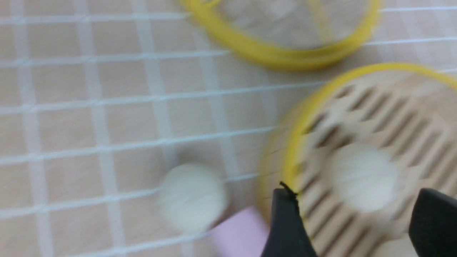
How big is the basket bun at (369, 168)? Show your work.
Physical size: about 4.7 cm
Edges: (346, 203), (383, 150)
Size in the image = sqrt((383 - 346)^2 + (203 - 150)^2) = 65 px
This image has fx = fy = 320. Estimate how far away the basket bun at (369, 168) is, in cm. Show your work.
Distance from the camera = focal length * physical size / size in the image = 320 * 4.7 / 65 = 23.1 cm
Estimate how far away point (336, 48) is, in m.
0.303
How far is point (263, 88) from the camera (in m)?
0.292
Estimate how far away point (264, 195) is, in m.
0.251
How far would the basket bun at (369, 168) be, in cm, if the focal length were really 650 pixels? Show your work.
Distance from the camera = focal length * physical size / size in the image = 650 * 4.7 / 65 = 47.0 cm
